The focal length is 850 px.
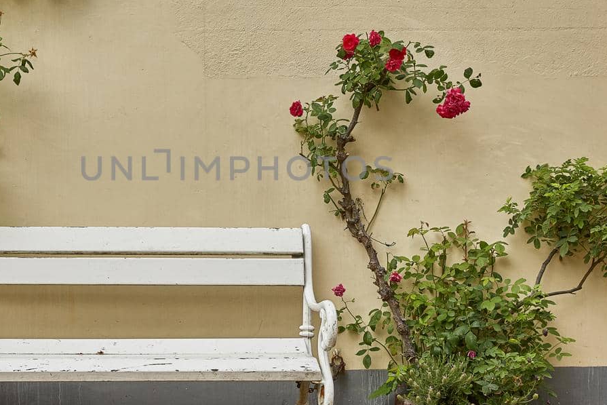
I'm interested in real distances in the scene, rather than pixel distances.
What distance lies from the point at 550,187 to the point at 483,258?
471 mm

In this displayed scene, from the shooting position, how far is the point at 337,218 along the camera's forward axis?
13.9ft

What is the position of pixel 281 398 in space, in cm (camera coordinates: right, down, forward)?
(-11, 96, 422)

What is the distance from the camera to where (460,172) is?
4321 millimetres

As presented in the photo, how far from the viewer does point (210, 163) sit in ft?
13.6

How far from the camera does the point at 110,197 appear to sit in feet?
13.4

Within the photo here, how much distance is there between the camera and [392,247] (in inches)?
169

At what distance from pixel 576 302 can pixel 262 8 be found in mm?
2150

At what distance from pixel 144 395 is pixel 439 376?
1.41 meters

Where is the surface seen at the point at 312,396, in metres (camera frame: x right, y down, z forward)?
(0.04, 0.95, 4.25)

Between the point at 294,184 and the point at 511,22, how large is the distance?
4.45 ft

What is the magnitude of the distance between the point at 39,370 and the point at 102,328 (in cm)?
69

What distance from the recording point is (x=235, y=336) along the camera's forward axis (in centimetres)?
418

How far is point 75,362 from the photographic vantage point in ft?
11.6

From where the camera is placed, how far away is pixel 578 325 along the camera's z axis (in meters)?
4.41

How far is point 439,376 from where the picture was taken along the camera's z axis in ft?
12.8

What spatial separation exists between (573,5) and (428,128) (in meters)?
0.95

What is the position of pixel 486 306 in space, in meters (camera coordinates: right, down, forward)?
(0.82, 0.47, 3.95)
